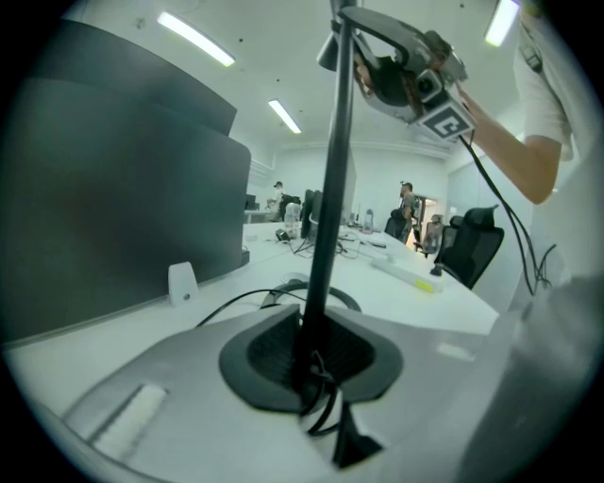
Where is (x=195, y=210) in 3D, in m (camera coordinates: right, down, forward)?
(-0.160, -0.041, 0.181)

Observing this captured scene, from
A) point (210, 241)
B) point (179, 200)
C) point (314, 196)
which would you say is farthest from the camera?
point (314, 196)

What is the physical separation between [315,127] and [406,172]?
2814 millimetres

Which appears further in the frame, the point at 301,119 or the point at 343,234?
the point at 301,119

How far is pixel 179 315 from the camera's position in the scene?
0.467 ft

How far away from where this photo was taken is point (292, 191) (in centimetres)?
429.2

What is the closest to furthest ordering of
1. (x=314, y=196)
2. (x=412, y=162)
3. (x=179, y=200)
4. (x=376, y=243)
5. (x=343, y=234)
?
(x=179, y=200)
(x=314, y=196)
(x=376, y=243)
(x=343, y=234)
(x=412, y=162)

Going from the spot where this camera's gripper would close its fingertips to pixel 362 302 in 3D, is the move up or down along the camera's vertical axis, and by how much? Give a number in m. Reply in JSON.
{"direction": "down", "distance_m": 0.069}

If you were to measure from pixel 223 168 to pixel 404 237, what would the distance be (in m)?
2.21

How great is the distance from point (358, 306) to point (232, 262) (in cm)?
24.7

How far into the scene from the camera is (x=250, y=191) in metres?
4.21

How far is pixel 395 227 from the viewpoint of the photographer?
1.87 meters

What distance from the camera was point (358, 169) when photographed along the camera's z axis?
354.1 cm

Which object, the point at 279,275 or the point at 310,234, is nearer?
the point at 279,275

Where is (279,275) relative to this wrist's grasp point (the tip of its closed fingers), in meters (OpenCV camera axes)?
(-0.062, 0.034, 0.209)

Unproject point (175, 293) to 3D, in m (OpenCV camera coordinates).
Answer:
(-0.184, 0.080, 0.156)

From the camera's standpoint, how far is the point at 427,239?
2541mm

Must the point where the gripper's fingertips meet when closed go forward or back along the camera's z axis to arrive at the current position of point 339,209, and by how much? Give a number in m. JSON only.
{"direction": "back", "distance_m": 0.027}

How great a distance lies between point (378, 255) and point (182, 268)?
68.2 centimetres

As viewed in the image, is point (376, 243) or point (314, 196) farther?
point (376, 243)

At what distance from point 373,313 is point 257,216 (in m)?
4.41

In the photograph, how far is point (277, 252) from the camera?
0.49 metres

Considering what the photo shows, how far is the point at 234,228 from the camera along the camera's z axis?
10.04 inches

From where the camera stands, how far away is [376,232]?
6.066ft

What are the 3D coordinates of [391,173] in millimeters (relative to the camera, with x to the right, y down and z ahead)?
(2342, -1739, 3242)

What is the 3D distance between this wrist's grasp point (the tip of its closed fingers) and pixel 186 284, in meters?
0.19

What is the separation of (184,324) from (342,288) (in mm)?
285
